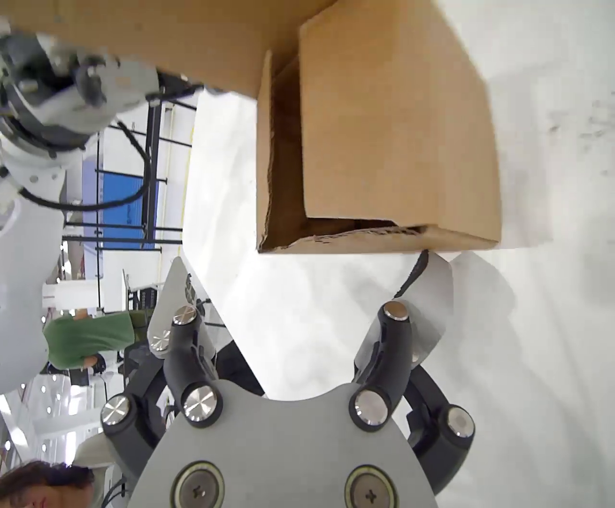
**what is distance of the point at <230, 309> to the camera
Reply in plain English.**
That's 35.0 cm.

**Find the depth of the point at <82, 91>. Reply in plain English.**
10.7 cm.

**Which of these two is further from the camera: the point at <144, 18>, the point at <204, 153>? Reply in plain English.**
That would be the point at <204, 153>.

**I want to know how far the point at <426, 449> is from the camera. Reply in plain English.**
The point at <426, 449> sits about 6.2 cm away.

